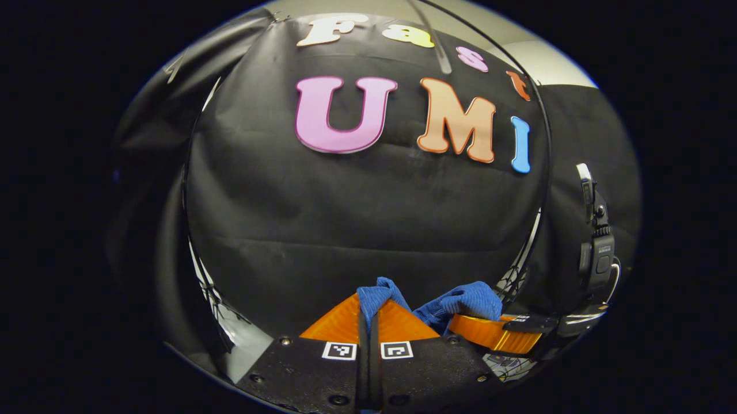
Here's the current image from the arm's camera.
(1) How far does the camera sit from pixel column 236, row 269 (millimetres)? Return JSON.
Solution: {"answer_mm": 451}
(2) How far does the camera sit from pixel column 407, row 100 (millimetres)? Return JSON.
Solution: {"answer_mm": 477}
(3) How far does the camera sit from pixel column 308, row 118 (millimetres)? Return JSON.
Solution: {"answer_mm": 448}
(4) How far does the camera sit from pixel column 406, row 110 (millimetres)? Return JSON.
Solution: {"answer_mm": 484}
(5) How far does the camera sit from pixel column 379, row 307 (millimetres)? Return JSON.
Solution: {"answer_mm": 115}
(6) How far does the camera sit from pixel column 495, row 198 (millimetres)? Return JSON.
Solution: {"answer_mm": 588}
